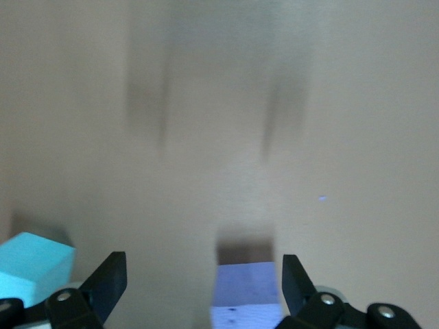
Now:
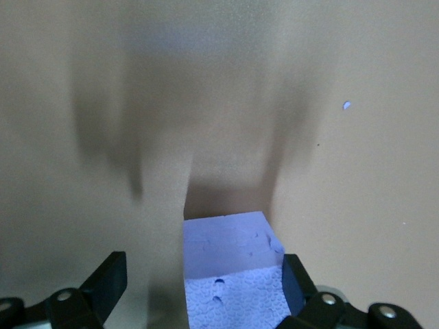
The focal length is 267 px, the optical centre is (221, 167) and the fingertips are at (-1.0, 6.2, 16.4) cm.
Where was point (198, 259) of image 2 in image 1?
[223, 293]
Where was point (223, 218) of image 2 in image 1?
[243, 266]
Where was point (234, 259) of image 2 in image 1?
[247, 295]
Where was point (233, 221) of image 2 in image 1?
[249, 268]
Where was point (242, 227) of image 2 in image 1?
[255, 273]
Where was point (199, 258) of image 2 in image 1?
[224, 293]
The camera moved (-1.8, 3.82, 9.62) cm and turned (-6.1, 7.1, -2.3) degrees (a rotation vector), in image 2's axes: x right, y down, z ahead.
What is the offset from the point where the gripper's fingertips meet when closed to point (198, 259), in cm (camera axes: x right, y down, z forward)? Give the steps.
In image 1: (223, 293)
Lens distortion: small, but there's too little parallax to triangulate reliably
Estimated depth ~ 15.1 cm
Right of the camera = (x - centre x) * depth / focal length = (198 - 221) * 15.1 / 267 = -1.3 cm
Down from the camera = (y - centre y) * depth / focal length = (259 - 167) * 15.1 / 267 = 5.2 cm
Offset = (right, down, depth) - fingertips = (-1.3, 5.2, 15.1) - (-1.0, 6.2, 16.4) = (-0.3, -1.0, -1.3) cm
Would closing now pinch that exact spot? maybe
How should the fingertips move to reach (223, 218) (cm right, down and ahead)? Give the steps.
In image 1: (243, 266)
Lens distortion: small
Without the rotation = (243, 266) rotated by (6.1, -7.1, 2.3) degrees = (206, 235)
Disparity in x = 206 - 223 = -17 px
Pixels from centre = 206 - 221 = -15 px
Depth = (focal length * move right - pixels from centre * move ahead) / disparity = (267 * (-1.8) - (-15) * 9.62) / (-17) = (-480.6 - (-144.3)) / (-17) = -336.3 / (-17) = 19.8 cm
Right of the camera = (x - centre x) * depth / focal length = (223 - 221) * 19.8 / 267 = 0.1 cm
Down from the camera = (y - centre y) * depth / focal length = (218 - 167) * 19.8 / 267 = 3.8 cm
Offset = (right, down, depth) - fingertips = (0.1, 3.8, 19.8) - (-1.0, 6.2, 16.4) = (1.1, -2.4, 3.4) cm
Would closing now pinch that exact spot? no
